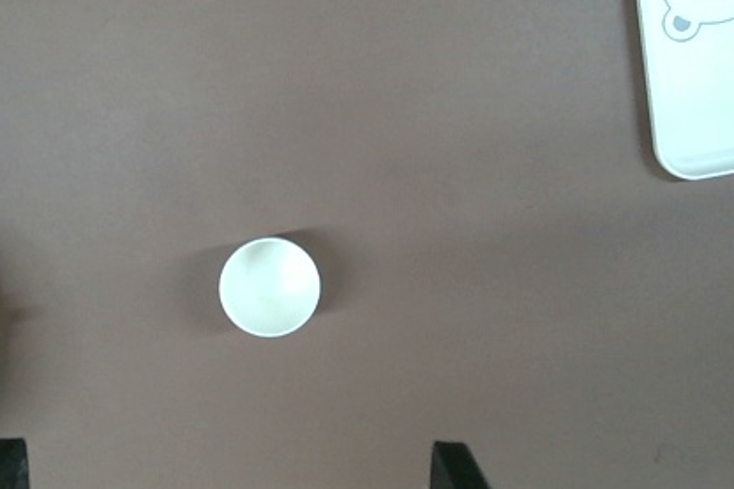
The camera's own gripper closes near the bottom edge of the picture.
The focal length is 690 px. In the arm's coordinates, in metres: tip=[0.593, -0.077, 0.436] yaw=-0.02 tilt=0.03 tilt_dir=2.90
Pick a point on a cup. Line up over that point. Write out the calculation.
Cup: at (269, 281)
Where the gripper would land: (275, 256)
Gap right in the image ≈ -0.006 m
Gap up in the image ≈ -0.022 m
Image right, in the arm's axes = (cos(yaw), sin(yaw)) = (cos(-0.02), sin(-0.02)) = (1.000, -0.020)
Image up, in the arm's axes = (-sin(yaw), cos(yaw)) = (0.020, 1.000)
Move = gap right × image right + gap up × image up = -0.006 × (1.000, -0.020) + (-0.022) × (0.020, 1.000) = (-0.006, -0.022) m
Goal = tip + move = (0.593, -0.077) + (-0.006, -0.022) = (0.587, -0.099) m
Length of the move = √((-0.006)² + (-0.022)²) = 0.023 m
Lined up before moving (within 0.02 m)? 0.023 ≥ 0.02, so no
